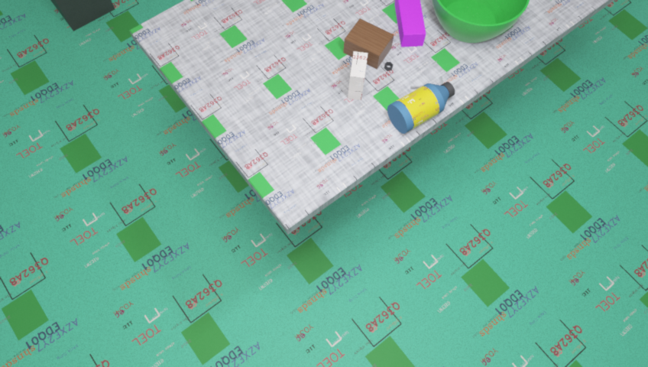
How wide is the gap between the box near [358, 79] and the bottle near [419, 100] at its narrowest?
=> approximately 58 millimetres
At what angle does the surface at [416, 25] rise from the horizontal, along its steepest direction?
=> approximately 0 deg
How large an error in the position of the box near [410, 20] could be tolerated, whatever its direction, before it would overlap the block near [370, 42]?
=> approximately 21 millimetres
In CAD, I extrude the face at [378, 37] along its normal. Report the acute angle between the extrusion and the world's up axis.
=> approximately 0 deg
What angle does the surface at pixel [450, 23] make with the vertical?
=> approximately 14 deg
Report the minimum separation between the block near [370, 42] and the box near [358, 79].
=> approximately 28 millimetres
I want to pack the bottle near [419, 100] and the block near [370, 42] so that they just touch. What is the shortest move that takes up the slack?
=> approximately 97 millimetres
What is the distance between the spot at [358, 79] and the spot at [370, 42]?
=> approximately 109 millimetres
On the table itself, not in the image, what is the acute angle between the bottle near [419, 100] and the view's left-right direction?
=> approximately 33 deg
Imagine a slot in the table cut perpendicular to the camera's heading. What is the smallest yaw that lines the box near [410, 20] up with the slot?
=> approximately 86 deg
